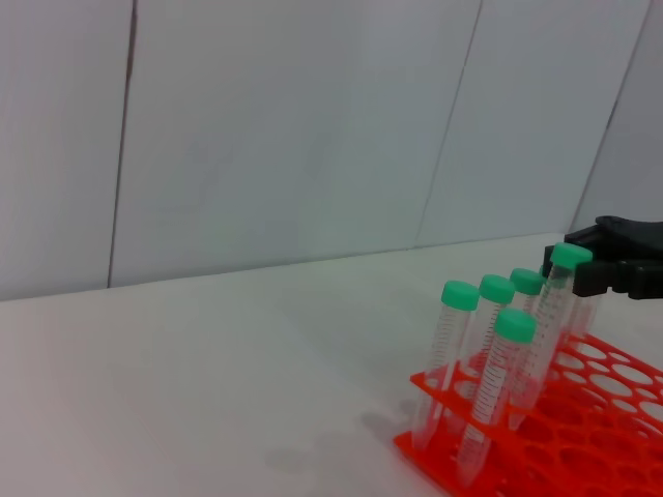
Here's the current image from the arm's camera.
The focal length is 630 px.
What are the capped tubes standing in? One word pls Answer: Rack
Which is nearest the camera out of the surface at (576, 281) and the surface at (294, 257)? Answer: The surface at (576, 281)
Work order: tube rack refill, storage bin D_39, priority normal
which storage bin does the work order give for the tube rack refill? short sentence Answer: The storage bin is D_39.
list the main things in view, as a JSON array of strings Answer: ["test tubes", "rack", "gripper", "table", "wall panels"]
How far is the rack at (580, 425) from me, looking through this camera? No need to be exact. Answer: 38 cm
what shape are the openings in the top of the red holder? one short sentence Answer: The openings are round.
